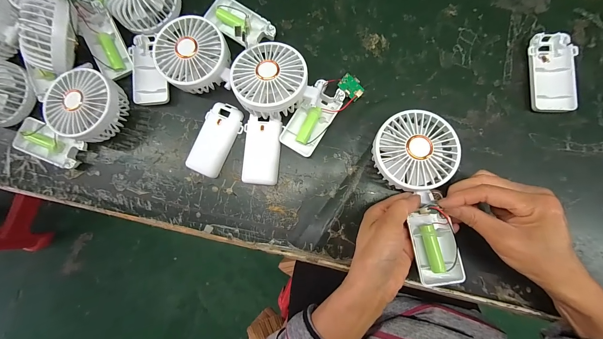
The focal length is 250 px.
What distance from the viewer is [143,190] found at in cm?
33.2

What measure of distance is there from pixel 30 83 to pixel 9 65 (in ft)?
0.10

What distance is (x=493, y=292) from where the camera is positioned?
28.7cm

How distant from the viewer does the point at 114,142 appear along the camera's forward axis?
0.34 metres

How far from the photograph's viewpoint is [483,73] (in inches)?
12.56

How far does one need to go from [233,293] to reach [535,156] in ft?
3.51

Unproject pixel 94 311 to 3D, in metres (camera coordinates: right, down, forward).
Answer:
(-0.895, 0.615, 1.103)

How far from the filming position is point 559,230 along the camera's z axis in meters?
0.21

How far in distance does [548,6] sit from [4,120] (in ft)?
2.39

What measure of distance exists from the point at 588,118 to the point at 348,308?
1.189 feet

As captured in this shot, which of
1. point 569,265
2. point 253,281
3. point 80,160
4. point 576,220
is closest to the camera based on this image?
point 569,265

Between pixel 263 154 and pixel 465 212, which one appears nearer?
pixel 465 212

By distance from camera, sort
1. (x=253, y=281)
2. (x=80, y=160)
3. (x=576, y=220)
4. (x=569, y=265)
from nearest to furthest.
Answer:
(x=569, y=265) → (x=576, y=220) → (x=80, y=160) → (x=253, y=281)

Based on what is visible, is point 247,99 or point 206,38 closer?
point 247,99

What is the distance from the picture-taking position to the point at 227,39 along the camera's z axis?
33.3 cm

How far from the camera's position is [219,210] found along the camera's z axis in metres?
0.32

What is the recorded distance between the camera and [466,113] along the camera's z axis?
0.31 metres

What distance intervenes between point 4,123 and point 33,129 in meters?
0.04

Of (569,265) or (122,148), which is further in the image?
(122,148)

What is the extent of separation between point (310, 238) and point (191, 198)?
6.29 inches

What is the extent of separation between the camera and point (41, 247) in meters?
1.17

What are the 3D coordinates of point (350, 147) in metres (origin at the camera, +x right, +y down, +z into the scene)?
(0.061, -0.027, 0.318)

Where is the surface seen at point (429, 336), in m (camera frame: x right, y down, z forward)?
(0.161, 0.211, 0.322)
